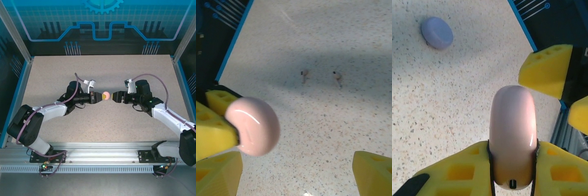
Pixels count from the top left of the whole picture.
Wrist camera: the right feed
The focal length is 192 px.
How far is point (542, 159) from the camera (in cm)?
7.2
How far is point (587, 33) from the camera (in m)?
0.61
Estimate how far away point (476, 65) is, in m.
0.36
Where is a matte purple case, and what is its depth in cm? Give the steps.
Position in the image: (436, 33)
Edge pixels: (428, 18), (445, 48)
Apparent size = sqrt((445 - 428)^2 + (48 - 18)^2) = 34 px
Actual size ≈ 4.9 cm
Depth = focal length * actual size / apparent size = 192 * 4.9 / 34 = 27.7 cm
